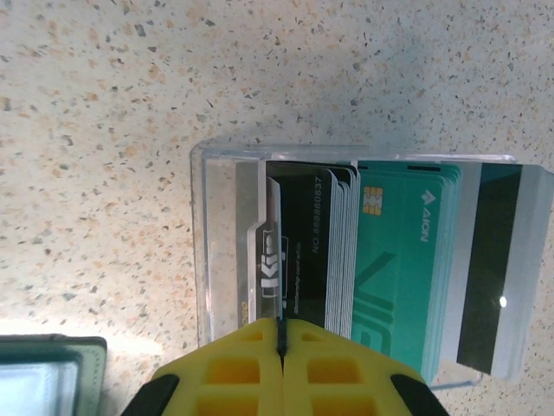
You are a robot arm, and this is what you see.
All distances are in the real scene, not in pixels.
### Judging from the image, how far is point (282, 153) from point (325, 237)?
6.2 cm

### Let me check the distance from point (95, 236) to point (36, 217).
2.2 cm

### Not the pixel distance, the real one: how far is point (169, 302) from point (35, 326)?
5.4 cm

